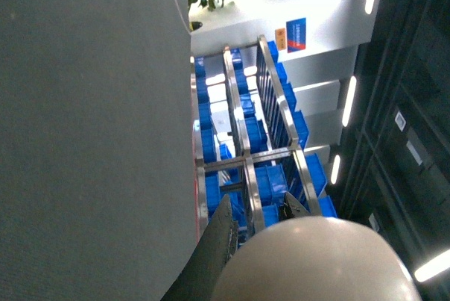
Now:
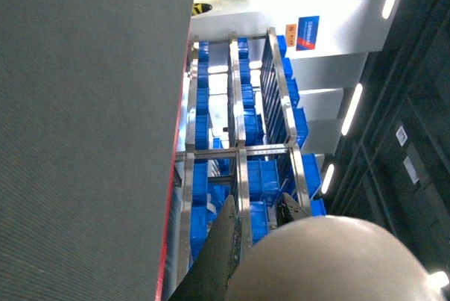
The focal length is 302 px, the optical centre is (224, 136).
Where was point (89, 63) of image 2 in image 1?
[146, 179]
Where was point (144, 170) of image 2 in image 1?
[182, 228]
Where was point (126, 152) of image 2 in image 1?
[171, 223]
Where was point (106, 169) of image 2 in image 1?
[164, 241]
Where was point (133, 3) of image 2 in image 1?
[157, 108]
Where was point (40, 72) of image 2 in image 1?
[131, 204]
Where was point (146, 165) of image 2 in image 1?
[182, 223]
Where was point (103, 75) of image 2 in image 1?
[153, 180]
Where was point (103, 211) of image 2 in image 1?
[167, 269]
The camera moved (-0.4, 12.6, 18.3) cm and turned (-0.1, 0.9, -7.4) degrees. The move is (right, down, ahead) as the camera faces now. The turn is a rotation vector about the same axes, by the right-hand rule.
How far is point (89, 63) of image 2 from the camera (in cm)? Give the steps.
Same point in image 1: (146, 179)
Lens distortion: small
Without the rotation = (146, 179) rotated by (0.1, -0.9, 7.4) degrees = (136, 168)
Disparity in y = 168 − 63 = 105 px
Pixels from centre = 168 − 136 = 32 px
Depth = (focal length × move down − pixels from centre × move ahead) / disparity = (302 × 12.6 − 32 × 18.3) / 105 = (3805.2 − 585.6) / 105 = 3219.6 / 105 = 30.7 cm
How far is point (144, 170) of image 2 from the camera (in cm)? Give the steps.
Same point in image 1: (182, 228)
Lens distortion: small
Without the rotation = (182, 228) rotated by (0.1, -0.9, 7.4) degrees = (166, 221)
Disparity in y = 221 − 170 = 51 px
Pixels from centre = 221 − 136 = 85 px
Depth = (focal length × move down − pixels from centre × move ahead) / disparity = (302 × 12.6 − 85 × 18.3) / 51 = (3805.2 − 1555.5) / 51 = 2249.7 / 51 = 44.1 cm
